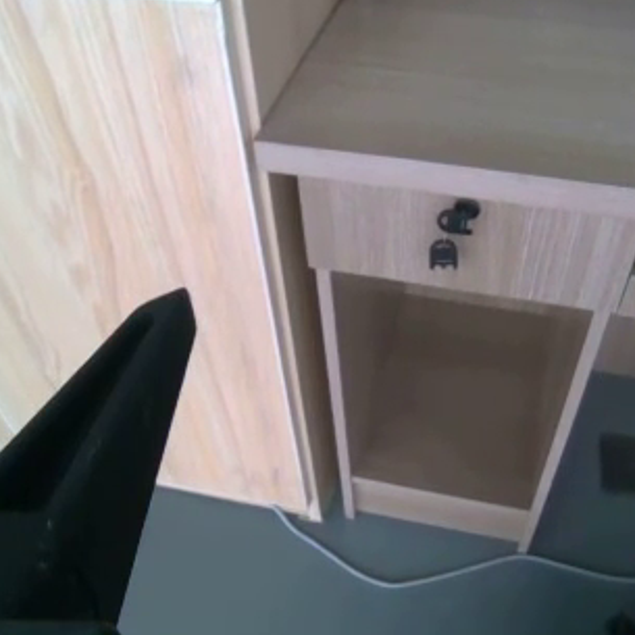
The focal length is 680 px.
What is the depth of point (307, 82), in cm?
57.9
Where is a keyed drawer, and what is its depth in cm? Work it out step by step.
Position in the image: (542, 255)
Endpoints: (305, 222), (623, 266)
Size in the image = sqrt((623 - 305)^2 + (266 - 222)^2) = 321 px
Physical size ≈ 27.1 cm
Depth = focal length * physical size / size in the image = 680 * 27.1 / 321 = 57.4 cm
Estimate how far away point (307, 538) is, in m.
1.032
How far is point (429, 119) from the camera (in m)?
0.546
